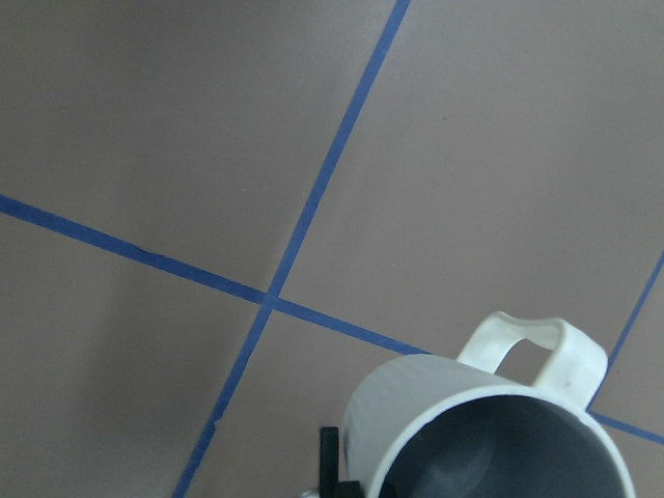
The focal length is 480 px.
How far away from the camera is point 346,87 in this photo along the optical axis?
13.60 inches

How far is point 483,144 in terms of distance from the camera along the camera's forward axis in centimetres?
40.1

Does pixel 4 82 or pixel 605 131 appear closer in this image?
pixel 4 82

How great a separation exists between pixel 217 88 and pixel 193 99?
17 mm

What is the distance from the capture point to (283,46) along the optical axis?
32.3 cm

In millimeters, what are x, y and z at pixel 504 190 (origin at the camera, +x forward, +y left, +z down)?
(419, -150, -53)

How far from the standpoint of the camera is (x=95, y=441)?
33.7 cm

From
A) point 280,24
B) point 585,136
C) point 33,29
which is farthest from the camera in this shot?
point 585,136

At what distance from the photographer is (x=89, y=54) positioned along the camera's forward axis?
0.283 meters

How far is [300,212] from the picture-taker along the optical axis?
1.162ft

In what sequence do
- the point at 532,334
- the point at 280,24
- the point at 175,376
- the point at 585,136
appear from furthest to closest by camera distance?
1. the point at 585,136
2. the point at 175,376
3. the point at 280,24
4. the point at 532,334

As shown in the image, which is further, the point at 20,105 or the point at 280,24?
the point at 280,24

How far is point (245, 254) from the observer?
34.6cm

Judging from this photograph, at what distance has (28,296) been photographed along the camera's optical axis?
0.986ft

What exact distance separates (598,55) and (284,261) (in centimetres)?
33.1

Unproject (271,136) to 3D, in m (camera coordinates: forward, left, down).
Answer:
(0.334, 0.042, -0.080)

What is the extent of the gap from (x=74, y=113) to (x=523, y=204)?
14.06 inches

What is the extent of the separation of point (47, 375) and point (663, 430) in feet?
2.218

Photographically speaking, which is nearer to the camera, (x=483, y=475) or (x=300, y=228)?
(x=483, y=475)

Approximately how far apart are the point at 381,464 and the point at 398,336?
11.17 inches

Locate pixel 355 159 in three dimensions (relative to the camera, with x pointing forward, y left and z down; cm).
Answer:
(36.1, -1.7, -6.9)

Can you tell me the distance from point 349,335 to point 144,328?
0.156 m

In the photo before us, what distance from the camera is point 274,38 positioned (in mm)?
320
